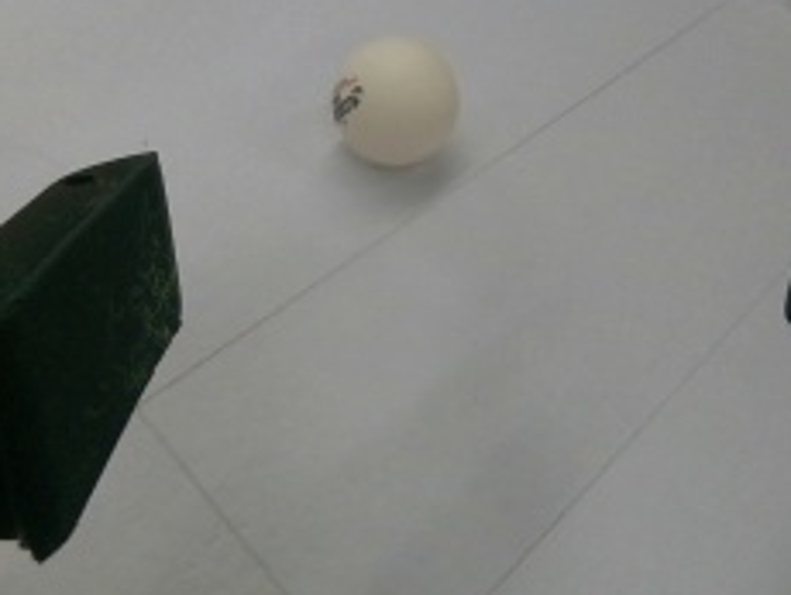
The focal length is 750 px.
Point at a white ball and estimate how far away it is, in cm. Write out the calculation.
Position in the image: (393, 101)
Edge pixels: (397, 39), (397, 166)
Apparent size = 166 - 39 = 127 px
True size ~ 3.8 cm
Distance = focal length * true size / apparent size = 750 * 3.8 / 127 = 22.4 cm
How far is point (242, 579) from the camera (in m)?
0.161
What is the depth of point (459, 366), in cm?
19.9
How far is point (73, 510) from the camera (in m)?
0.074
